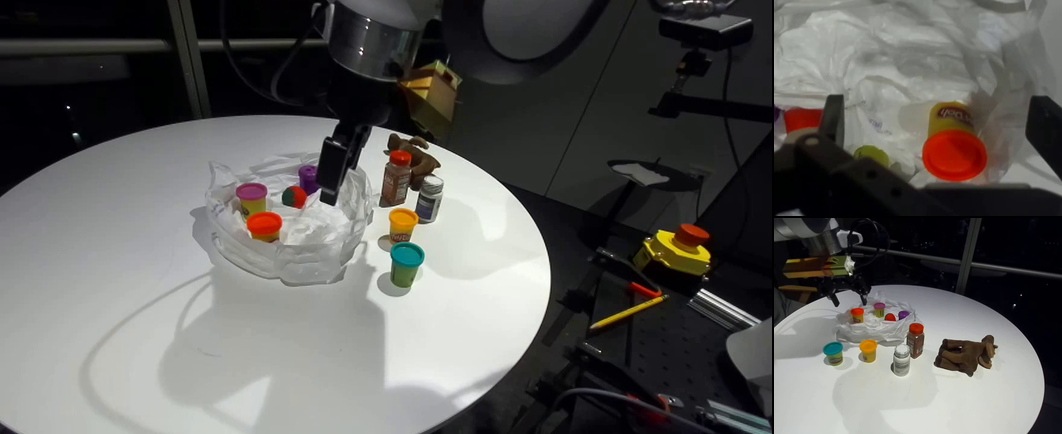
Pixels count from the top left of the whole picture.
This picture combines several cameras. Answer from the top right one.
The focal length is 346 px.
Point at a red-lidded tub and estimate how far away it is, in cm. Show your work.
Pixel: (955, 155)
Edge pixels: (924, 141), (982, 141)
Apparent size = 982 - 924 = 58 px
Real size: about 4.4 cm
Depth = focal length * real size / apparent size = 346 * 4.4 / 58 = 26.2 cm
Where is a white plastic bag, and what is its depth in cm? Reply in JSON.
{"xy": [874, 34], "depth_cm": 28.3}
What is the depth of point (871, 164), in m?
0.10
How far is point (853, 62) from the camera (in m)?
0.30
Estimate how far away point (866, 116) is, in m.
0.33
